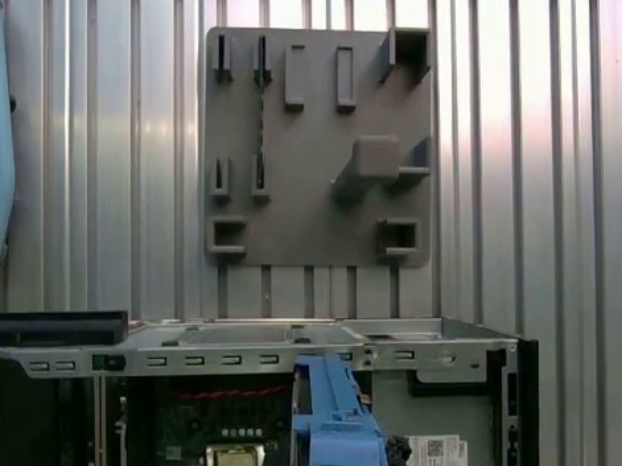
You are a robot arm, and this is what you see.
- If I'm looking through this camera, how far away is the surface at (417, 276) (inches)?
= 19.2
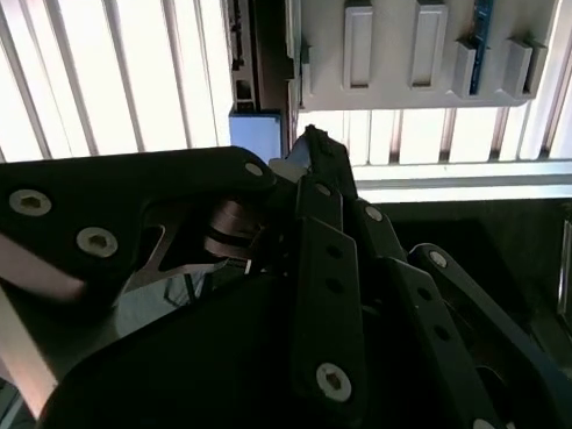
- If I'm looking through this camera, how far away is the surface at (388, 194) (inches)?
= 15.1
